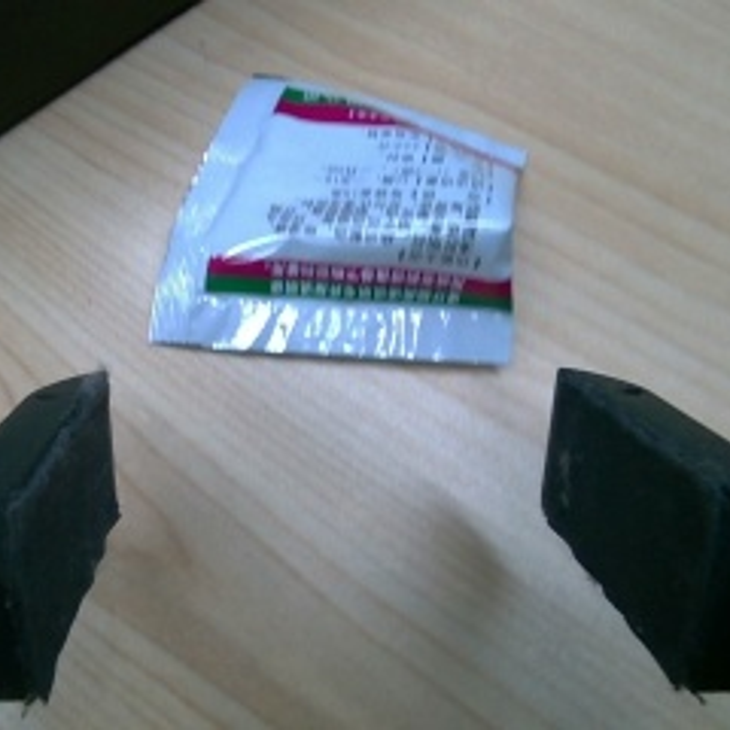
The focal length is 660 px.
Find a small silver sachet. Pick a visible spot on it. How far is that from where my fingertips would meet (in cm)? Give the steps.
Where the fingertips would meet: pixel (328, 403), depth ~ 11.2 cm
Small silver sachet: pixel (348, 229), depth ~ 12.7 cm
Ahead = object depth - fingertip depth = 12.7 - 11.2 = 1.5 cm
Right of the fingertips ~ 0.5 cm
Down from the fingertips ~ -3.2 cm
Total distance = sqrt(ahead**2 + right**2 + down**2) = sqrt(1.5**2 + 0.5**2 + (-3.2)**2) = 3.6 cm
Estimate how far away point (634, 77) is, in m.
0.18
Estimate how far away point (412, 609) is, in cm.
11.2
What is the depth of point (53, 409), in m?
0.08
